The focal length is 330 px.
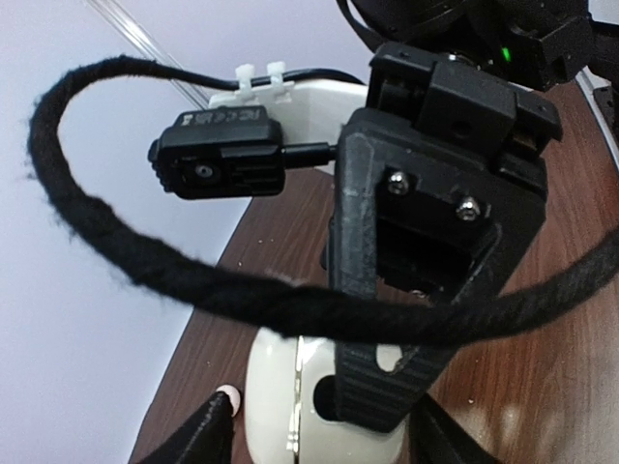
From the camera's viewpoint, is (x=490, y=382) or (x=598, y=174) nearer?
(x=490, y=382)

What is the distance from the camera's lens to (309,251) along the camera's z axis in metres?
0.490

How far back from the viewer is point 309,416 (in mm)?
72

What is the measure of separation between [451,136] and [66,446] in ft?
2.355

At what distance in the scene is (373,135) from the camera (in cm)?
8.5

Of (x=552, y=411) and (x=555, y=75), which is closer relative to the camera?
(x=555, y=75)

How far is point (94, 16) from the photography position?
50.6 cm

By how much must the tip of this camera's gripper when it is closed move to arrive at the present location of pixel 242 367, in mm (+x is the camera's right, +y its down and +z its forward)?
(-107, 123, 332)

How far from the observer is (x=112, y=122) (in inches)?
21.95

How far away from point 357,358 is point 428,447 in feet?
0.122

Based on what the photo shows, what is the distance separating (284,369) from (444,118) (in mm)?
81

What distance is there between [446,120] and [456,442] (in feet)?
0.276

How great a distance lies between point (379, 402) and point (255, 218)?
2.089 ft

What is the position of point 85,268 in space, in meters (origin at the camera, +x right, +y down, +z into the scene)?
(-0.429, 0.049, 0.496)

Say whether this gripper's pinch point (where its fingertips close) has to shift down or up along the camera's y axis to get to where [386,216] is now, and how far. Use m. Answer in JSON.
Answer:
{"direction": "up", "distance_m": 0.061}

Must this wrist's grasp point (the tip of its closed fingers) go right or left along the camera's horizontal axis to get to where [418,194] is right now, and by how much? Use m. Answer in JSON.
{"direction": "right", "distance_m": 0.026}

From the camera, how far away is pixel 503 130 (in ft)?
0.258

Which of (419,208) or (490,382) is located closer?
(419,208)

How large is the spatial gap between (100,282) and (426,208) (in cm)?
61.7

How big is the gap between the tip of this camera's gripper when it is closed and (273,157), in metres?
0.089

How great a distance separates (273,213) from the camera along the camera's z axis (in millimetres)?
645

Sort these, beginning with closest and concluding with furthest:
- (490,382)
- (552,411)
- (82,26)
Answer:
(552,411) → (490,382) → (82,26)

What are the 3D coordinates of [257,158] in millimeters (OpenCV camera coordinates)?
(-22, -31, 116)

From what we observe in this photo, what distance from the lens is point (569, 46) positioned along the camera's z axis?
112mm

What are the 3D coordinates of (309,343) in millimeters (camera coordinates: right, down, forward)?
(-2, 26, 80)

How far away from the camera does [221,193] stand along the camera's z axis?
5.28 inches

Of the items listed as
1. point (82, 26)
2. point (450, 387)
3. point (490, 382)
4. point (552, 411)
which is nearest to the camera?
point (552, 411)
